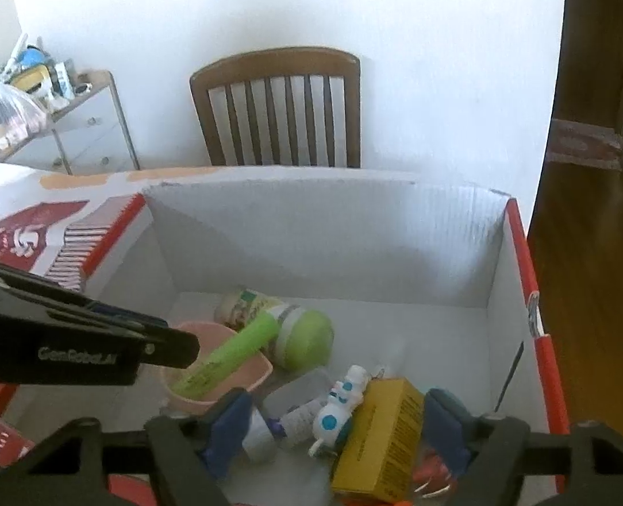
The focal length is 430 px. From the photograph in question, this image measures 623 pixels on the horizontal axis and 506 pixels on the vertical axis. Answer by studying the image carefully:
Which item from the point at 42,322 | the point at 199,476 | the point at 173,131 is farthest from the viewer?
the point at 173,131

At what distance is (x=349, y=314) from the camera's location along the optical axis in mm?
338

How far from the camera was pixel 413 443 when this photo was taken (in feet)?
0.716

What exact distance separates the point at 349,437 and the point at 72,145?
1157mm

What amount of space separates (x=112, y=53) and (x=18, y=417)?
1.277 meters

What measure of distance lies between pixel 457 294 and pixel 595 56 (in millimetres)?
2746

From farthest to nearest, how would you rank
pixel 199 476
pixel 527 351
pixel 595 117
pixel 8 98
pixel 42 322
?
1. pixel 595 117
2. pixel 8 98
3. pixel 527 351
4. pixel 42 322
5. pixel 199 476

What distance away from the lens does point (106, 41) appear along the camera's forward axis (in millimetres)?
1107

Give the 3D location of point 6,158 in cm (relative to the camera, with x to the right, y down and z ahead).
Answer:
(-72.3, -24.3, 81.0)

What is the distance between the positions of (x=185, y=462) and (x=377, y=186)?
0.241m

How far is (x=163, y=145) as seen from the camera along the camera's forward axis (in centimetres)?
132.1

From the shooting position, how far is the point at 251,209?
317 mm

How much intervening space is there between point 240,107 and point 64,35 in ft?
2.260

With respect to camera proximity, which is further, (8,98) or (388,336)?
(8,98)

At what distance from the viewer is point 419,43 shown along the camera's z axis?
98.6 centimetres

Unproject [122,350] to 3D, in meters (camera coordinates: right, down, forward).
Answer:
(-0.064, 0.031, 0.132)

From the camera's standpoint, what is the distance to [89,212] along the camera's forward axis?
1.754ft

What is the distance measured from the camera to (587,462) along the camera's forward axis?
0.199 ft

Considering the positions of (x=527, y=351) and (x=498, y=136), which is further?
(x=498, y=136)

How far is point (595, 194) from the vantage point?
5.888ft

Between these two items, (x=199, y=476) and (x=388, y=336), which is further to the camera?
(x=388, y=336)

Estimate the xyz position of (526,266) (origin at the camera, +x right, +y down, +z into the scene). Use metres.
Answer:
(0.116, 0.005, 0.211)

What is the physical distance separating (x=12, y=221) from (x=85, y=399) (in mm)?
462
